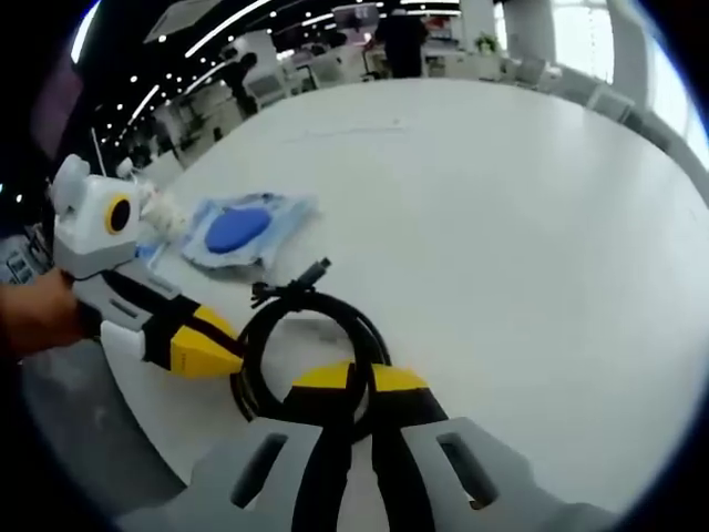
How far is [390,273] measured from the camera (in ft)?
0.613

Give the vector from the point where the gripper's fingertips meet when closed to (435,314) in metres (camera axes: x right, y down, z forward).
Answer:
(0.043, -0.018, 0.029)

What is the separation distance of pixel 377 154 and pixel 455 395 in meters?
0.309

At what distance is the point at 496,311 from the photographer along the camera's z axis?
0.145m

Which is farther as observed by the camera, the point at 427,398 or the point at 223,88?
the point at 223,88

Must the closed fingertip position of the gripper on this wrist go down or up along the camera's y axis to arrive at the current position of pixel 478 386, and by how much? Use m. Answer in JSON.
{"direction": "down", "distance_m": 0.023}

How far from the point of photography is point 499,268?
16.6cm

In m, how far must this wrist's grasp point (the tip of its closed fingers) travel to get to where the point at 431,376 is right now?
0.039

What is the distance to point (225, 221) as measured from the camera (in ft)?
0.915

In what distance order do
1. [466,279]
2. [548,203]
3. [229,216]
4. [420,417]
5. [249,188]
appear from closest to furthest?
[420,417] < [466,279] < [548,203] < [229,216] < [249,188]

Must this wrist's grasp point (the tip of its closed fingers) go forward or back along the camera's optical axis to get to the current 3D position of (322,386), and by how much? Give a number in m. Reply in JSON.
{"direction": "back", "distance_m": 0.043}

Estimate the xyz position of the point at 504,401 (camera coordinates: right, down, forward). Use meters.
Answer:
(0.091, 0.088, 0.107)

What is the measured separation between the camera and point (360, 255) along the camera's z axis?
20.5 centimetres

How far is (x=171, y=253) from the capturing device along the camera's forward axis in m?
0.296

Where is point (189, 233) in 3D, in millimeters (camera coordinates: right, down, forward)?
(-254, -43, 286)

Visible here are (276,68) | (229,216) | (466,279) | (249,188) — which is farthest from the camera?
(276,68)

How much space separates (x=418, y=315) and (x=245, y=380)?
130 mm

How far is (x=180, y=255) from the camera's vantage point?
0.929 ft

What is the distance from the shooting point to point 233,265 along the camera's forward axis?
0.208 meters

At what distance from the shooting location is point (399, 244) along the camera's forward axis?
20.3cm

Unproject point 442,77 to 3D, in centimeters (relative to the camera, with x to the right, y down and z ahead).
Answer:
(98.9, -218.5, 201.2)

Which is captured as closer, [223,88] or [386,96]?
[386,96]

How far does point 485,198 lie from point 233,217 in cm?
30.7

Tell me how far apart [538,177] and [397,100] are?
1.441 feet

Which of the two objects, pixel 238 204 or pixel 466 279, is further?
pixel 238 204

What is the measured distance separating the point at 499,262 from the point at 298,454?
18.7cm

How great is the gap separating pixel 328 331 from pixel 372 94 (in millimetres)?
708
